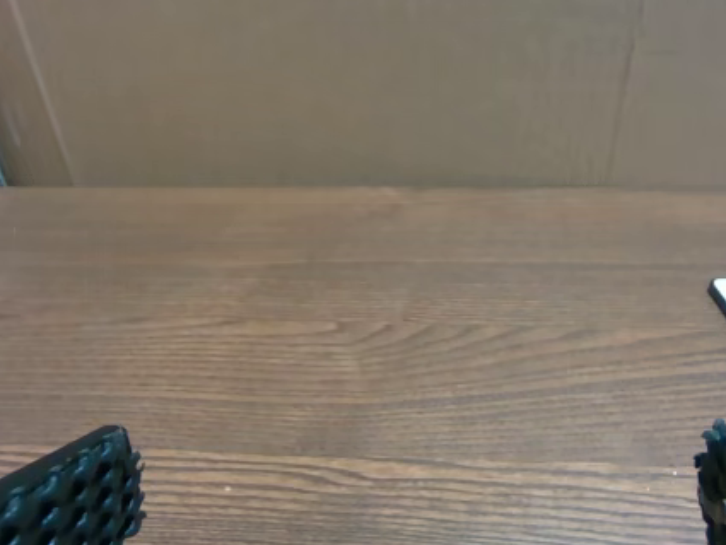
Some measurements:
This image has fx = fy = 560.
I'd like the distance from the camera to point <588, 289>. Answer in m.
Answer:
0.420 m
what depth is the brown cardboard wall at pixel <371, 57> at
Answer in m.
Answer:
0.560 m
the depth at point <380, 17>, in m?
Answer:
0.538 m
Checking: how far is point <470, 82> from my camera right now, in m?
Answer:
0.555 m
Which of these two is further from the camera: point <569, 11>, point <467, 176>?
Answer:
point <467, 176>
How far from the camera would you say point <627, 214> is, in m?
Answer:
0.523 m
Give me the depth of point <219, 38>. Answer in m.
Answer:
0.579 m
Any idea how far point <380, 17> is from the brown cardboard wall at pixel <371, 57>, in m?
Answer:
0.038 m
